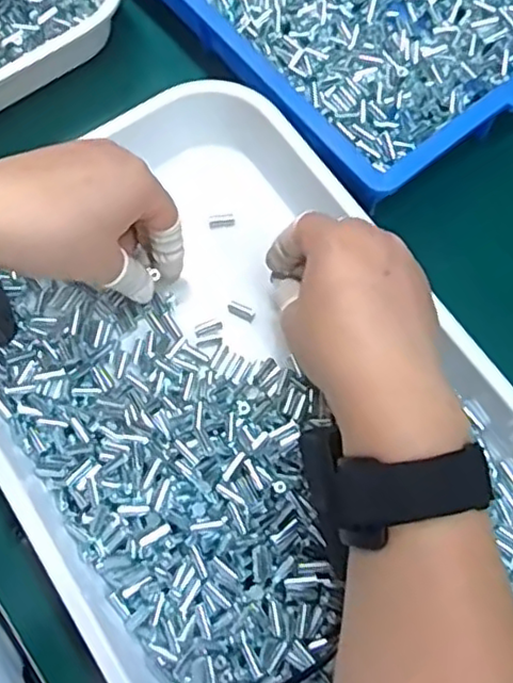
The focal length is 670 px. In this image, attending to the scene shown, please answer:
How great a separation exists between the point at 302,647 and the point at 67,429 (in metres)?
0.16

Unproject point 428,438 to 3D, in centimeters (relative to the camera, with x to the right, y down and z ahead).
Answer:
(6.6, 3.7, 26.4)

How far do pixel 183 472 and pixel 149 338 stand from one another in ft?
0.28

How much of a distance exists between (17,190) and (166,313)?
5.01 inches

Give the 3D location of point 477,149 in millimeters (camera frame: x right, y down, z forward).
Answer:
(144, -127, 448)

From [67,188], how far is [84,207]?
0.01m

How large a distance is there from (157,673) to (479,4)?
45.1 centimetres

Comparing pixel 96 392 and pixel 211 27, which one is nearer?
pixel 96 392

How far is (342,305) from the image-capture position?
287 mm

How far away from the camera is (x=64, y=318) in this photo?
0.39 metres

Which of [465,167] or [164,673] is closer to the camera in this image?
[164,673]

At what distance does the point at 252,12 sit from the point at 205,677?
409 millimetres

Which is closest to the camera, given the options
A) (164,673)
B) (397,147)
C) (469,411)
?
(164,673)

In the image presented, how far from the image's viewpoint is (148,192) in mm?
322

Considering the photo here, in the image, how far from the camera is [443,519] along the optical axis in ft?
0.85

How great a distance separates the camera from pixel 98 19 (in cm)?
41.4

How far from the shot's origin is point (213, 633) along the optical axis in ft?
1.06

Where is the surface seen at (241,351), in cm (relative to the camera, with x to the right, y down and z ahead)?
(-0.9, 0.5, 38.7)

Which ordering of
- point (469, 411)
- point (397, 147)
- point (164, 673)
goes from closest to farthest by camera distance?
point (164, 673)
point (469, 411)
point (397, 147)

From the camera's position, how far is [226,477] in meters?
0.34

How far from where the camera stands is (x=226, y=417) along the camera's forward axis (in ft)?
1.19

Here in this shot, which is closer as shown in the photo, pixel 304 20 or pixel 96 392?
pixel 96 392

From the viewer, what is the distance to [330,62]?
17.16 inches
